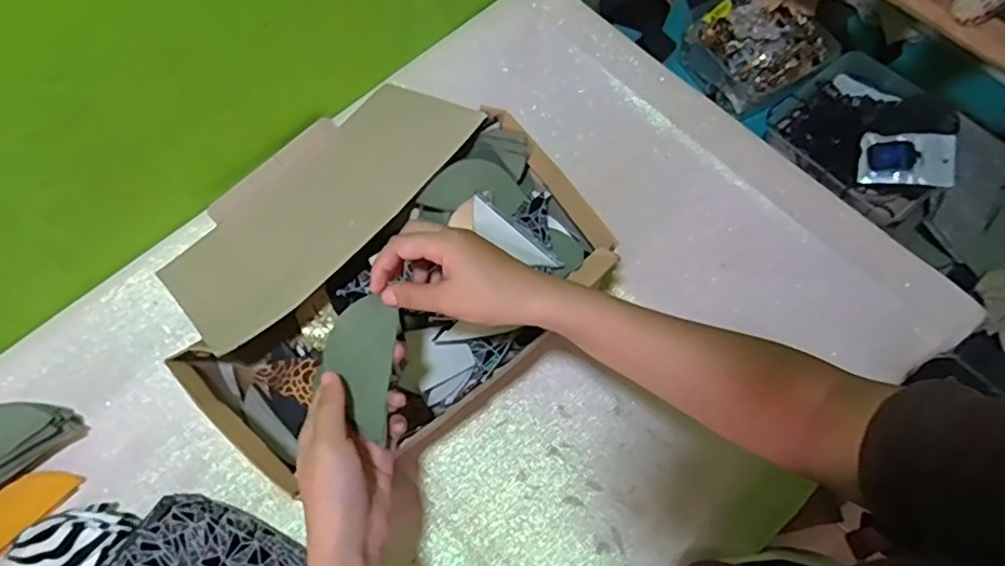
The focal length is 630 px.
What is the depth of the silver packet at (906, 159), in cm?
75.6
